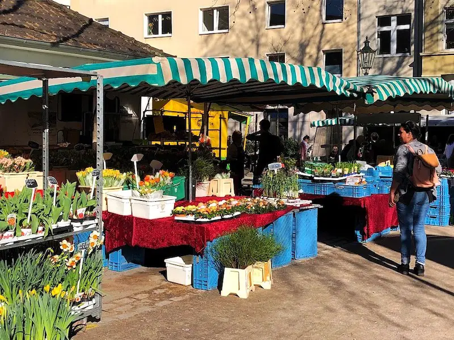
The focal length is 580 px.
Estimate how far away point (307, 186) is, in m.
9.094
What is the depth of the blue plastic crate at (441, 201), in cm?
1020.3
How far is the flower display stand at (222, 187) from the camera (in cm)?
834.4
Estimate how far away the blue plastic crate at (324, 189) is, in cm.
883.6
